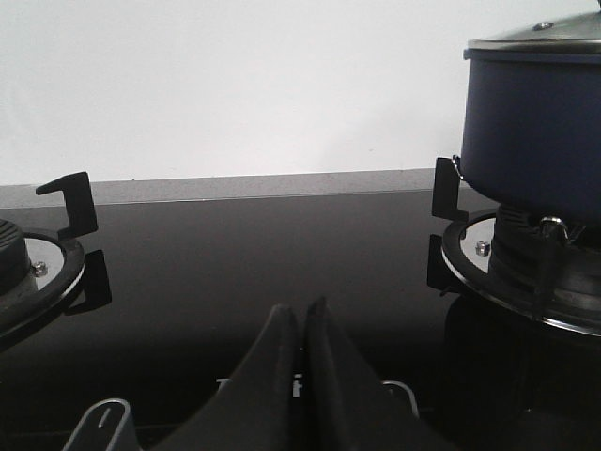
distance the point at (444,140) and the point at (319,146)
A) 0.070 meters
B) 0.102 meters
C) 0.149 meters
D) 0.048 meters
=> C
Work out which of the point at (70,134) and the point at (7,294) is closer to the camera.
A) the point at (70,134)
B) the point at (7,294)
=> B
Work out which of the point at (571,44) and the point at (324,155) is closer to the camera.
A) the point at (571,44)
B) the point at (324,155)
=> A
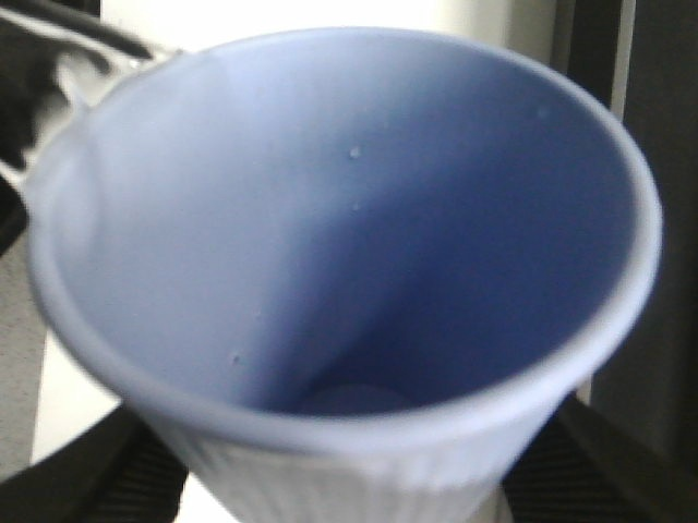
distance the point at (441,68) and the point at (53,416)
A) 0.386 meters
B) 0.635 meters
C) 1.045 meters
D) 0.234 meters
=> A
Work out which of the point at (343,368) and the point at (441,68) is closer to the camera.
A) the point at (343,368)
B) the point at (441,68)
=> B
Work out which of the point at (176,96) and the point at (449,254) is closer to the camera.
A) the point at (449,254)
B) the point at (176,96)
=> B
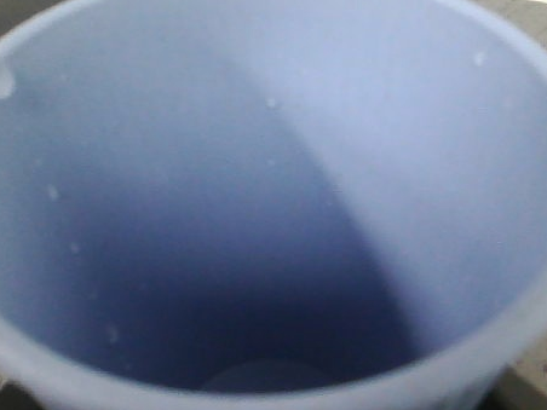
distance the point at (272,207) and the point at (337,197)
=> 0.014 meters
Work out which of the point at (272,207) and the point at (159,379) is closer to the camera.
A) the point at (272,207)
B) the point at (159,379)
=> B
